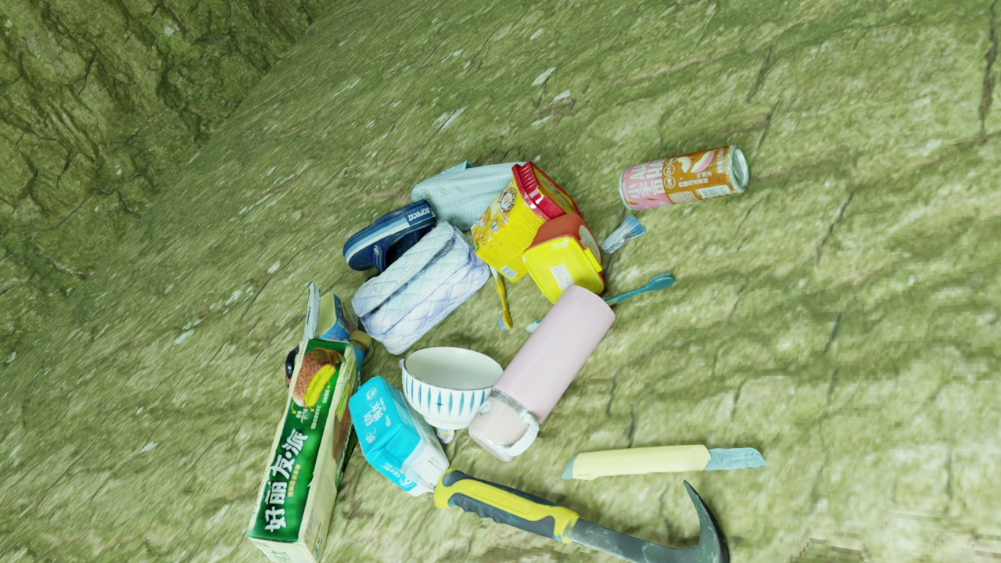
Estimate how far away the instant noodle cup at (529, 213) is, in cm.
95.5
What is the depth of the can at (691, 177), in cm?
86.2
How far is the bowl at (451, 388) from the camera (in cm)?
81.9
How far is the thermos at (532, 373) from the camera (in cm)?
76.2
